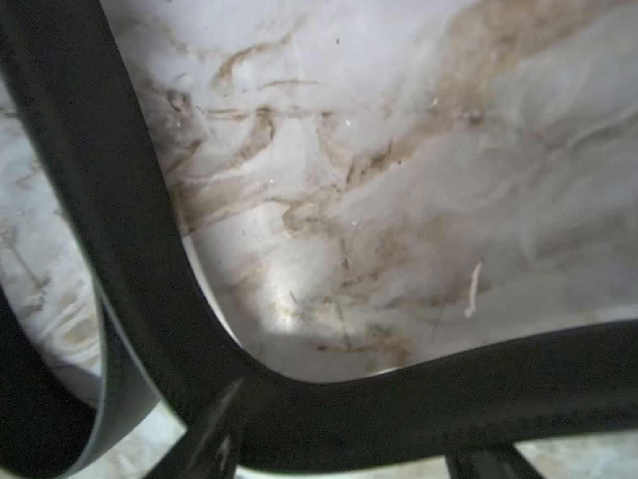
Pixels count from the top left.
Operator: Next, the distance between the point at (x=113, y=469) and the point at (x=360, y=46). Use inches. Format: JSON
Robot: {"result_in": 9.1}
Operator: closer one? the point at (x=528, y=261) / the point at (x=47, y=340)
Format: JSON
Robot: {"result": "point at (x=528, y=261)"}
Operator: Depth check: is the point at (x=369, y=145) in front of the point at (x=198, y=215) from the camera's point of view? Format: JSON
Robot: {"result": true}
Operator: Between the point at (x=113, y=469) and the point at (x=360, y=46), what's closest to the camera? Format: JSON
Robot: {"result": "point at (x=360, y=46)"}
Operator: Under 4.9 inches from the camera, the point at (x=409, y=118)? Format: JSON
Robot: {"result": true}
